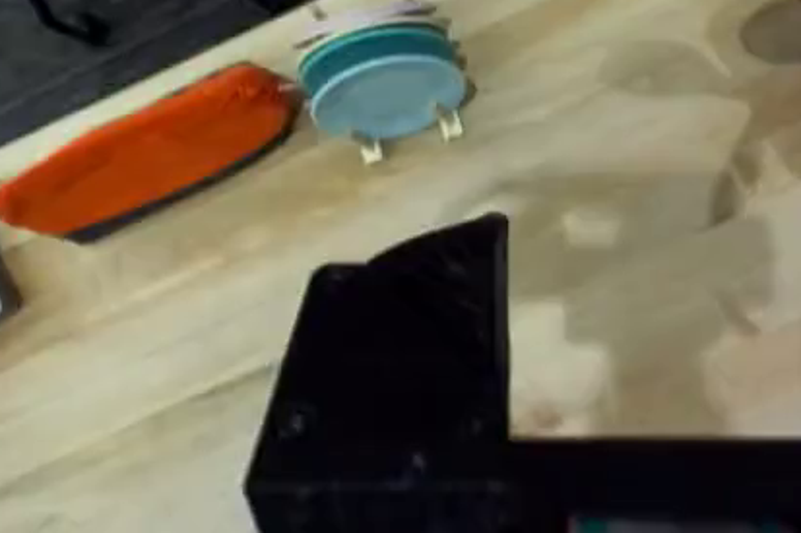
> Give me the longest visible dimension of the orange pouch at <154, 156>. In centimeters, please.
It's 23.4 centimeters long.
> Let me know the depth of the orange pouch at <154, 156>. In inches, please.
Approximately 20.9 inches.
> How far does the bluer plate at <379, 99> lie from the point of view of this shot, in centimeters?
51.4 centimeters, roughly.
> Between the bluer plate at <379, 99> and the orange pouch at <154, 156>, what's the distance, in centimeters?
Close to 17.8 centimeters.
